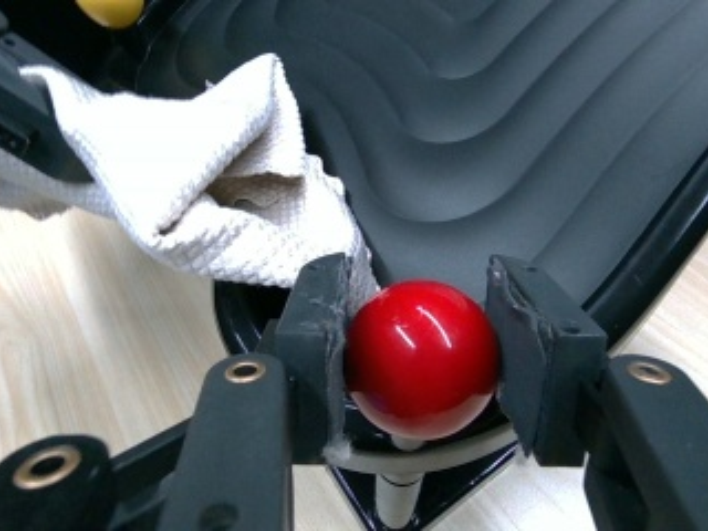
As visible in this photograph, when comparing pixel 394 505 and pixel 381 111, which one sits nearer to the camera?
pixel 394 505

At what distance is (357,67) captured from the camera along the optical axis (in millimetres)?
193

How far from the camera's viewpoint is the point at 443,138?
0.530ft

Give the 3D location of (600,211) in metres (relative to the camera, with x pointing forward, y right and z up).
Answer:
(0.128, 0.067, 0.015)

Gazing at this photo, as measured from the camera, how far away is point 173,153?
0.443ft

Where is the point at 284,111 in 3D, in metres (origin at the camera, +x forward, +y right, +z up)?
(0.165, -0.024, 0.052)

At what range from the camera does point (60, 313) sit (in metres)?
0.28

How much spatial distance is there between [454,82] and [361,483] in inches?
6.40

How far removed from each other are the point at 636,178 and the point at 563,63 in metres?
0.05

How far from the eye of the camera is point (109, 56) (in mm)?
262

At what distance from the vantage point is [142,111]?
14.5 cm

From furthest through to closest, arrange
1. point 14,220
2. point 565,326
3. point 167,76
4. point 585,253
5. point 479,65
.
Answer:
point 14,220 → point 167,76 → point 479,65 → point 585,253 → point 565,326

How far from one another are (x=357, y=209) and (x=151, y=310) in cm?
16.7

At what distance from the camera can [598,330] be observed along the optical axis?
0.07m

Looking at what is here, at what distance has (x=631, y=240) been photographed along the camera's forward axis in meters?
0.12

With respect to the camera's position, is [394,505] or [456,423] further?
[394,505]

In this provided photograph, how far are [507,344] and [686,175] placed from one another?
0.08 m

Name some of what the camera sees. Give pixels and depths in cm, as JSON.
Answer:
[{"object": "glossy red ball", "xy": [421, 357], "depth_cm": 8.1}]
